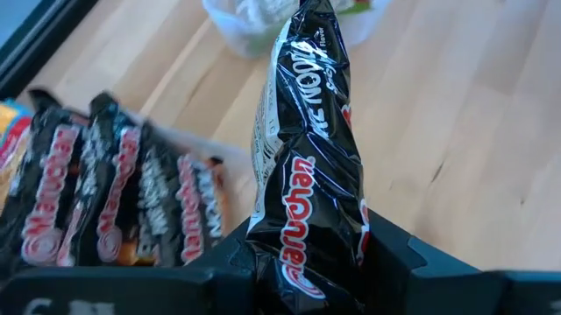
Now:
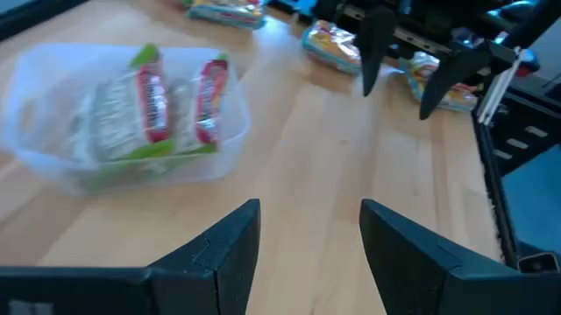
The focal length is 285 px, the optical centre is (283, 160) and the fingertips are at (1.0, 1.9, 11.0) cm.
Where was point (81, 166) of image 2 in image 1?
[251, 29]
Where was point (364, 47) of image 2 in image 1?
out of view
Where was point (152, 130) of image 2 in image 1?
out of view
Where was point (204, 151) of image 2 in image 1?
[355, 11]
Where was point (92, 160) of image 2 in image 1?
[260, 22]
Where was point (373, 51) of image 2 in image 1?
out of view
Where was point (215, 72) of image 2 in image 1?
out of view
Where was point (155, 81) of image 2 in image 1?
out of view
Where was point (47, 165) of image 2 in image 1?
[228, 27]
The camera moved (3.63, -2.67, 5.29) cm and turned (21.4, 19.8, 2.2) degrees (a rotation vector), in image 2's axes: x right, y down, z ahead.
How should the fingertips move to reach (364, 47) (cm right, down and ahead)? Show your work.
In image 1: out of view, so can't triangulate
Depth ≈ 30.4 cm
Right of the camera = (x - centre x) · depth / focal length = (364 - 283) · 30.4 / 285 = 8.6 cm
Down from the camera = (y - centre y) · depth / focal length = (47 - 160) · 30.4 / 285 = -12.1 cm
From the fingertips = (right, down, depth) - fingertips = (8.6, -12.1, 30.4) - (1.0, 1.9, 11.0) = (7.6, -14.0, 19.4) cm
Between the fingers? no
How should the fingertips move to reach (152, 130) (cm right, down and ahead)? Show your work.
In image 1: out of view, so can't triangulate
Depth ≈ 25.6 cm
Right of the camera = (x - centre x) · depth / focal length = (152 - 283) · 25.6 / 285 = -11.8 cm
Down from the camera = (y - centre y) · depth / focal length = (130 - 160) · 25.6 / 285 = -2.7 cm
From the fingertips = (right, down, depth) - fingertips = (-11.8, -2.7, 25.6) - (1.0, 1.9, 11.0) = (-12.8, -4.6, 14.6) cm
Between the fingers? no
